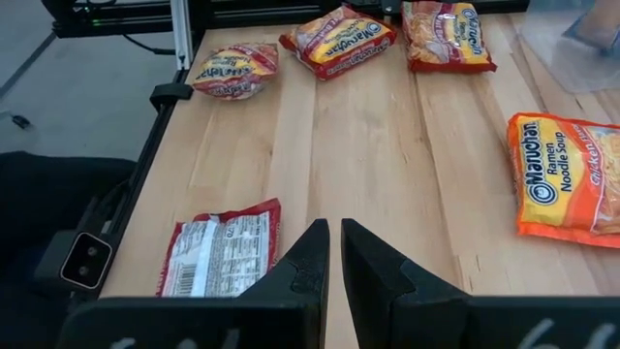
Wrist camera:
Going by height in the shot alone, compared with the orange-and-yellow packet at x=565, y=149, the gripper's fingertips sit lower.
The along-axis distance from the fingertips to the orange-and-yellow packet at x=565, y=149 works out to 0.197 m.
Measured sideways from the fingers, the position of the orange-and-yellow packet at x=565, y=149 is 0.239 m right.
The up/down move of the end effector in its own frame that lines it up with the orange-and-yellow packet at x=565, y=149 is 0.027 m down.
